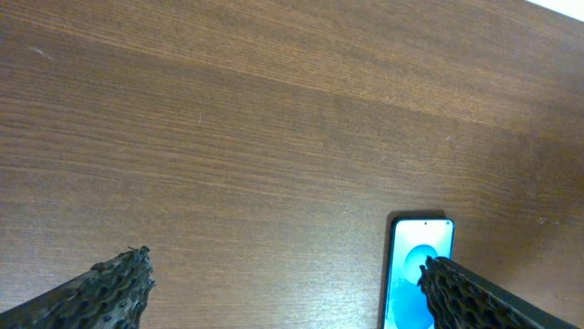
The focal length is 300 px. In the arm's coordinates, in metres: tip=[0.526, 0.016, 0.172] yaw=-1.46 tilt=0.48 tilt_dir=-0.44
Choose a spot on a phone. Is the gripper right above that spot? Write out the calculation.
Phone: at (422, 236)
Where the gripper would land: (239, 192)
Error right in the image ≈ 0.194 m
Error up in the image ≈ -0.052 m
Image right, in the arm's axes = (cos(yaw), sin(yaw)) = (cos(-1.46), sin(-1.46)) = (0.111, -0.994)
Image up, in the arm's axes = (-sin(yaw), cos(yaw)) = (0.994, 0.111)
Move = error right × image right + error up × image up = 0.194 × (0.111, -0.994) + (-0.052) × (0.994, 0.111) = (-0.030, -0.199) m
Target = tip + move = (0.526, 0.016) + (-0.030, -0.199) = (0.496, -0.183) m
Distance to move = √((-0.030)² + (-0.199)²) = 0.201 m
Lined up (within 0.02 m)? 0.201 ≥ 0.02, so no
